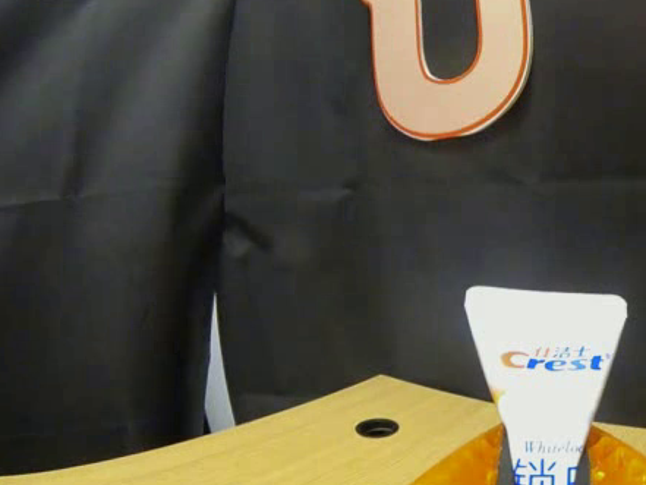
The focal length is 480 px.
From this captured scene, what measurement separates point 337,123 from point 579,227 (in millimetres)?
433

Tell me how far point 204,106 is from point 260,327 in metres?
0.476

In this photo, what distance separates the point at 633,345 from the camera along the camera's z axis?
39.0 centimetres

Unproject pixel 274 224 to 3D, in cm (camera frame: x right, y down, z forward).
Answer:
(-8.7, -3.3, 82.9)

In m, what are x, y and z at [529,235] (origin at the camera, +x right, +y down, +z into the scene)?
(0.222, -0.008, 0.471)

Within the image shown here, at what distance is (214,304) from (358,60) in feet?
1.944

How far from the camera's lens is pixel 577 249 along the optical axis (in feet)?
1.393

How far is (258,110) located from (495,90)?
1.591 ft

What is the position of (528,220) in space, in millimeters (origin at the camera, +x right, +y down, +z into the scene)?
(220, -27, 469)

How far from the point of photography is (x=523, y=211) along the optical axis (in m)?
0.473

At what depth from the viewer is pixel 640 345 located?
383mm

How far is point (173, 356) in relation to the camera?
88.6 cm

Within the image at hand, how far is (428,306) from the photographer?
63.0 centimetres

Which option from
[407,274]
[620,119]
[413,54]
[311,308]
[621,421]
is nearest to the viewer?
[620,119]

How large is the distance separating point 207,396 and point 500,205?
82.7 centimetres

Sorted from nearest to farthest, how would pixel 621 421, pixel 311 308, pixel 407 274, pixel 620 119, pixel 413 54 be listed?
pixel 620 119
pixel 621 421
pixel 413 54
pixel 407 274
pixel 311 308

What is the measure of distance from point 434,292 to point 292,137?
384 millimetres

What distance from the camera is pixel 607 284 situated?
15.89 inches

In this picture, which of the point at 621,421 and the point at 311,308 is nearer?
the point at 621,421

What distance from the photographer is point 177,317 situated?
0.884m

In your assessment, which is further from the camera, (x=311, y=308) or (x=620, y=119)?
(x=311, y=308)

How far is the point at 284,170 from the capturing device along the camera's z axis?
80.2cm

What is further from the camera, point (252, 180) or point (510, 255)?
point (252, 180)
